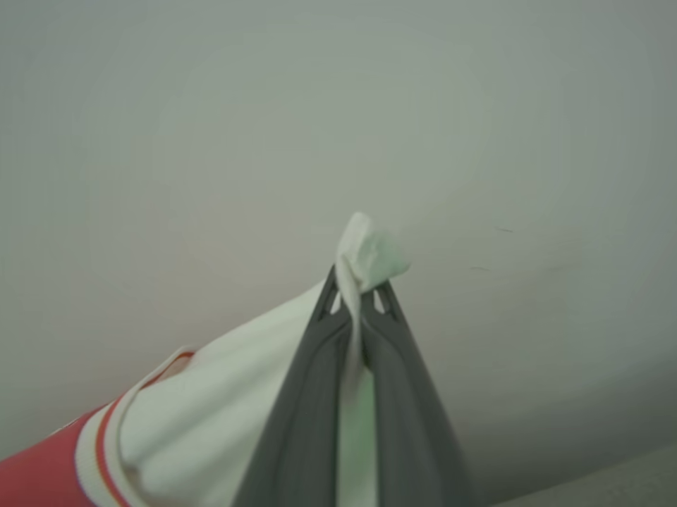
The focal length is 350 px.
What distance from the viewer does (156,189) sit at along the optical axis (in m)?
0.217

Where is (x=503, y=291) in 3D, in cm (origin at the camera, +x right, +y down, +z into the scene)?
(12.8, 2.9, 26.1)

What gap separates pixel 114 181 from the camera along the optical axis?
0.702ft

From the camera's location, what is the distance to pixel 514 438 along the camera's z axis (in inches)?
13.51

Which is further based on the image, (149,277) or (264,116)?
(149,277)

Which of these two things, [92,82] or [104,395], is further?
[104,395]

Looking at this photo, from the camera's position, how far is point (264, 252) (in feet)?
0.785

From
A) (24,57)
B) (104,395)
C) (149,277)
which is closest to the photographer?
(24,57)

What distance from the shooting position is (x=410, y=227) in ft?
0.770

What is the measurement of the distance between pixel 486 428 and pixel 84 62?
0.428 meters

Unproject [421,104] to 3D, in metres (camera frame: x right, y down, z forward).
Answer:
(0.049, -0.089, 0.200)

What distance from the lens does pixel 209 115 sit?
0.199m

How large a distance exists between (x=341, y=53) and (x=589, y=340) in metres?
0.305

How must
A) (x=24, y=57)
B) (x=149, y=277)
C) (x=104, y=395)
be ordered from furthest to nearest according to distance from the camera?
(x=104, y=395)
(x=149, y=277)
(x=24, y=57)

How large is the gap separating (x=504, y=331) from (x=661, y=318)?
146 mm

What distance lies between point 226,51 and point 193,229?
109 mm

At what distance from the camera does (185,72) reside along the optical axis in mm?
189

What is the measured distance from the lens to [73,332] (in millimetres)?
265

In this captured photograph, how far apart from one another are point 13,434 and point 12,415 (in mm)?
28

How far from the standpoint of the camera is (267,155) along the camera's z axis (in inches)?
8.28

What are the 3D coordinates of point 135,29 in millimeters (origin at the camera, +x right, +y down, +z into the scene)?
(-107, -118, 179)

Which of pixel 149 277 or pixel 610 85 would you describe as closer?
pixel 610 85

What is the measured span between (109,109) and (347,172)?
0.461ft
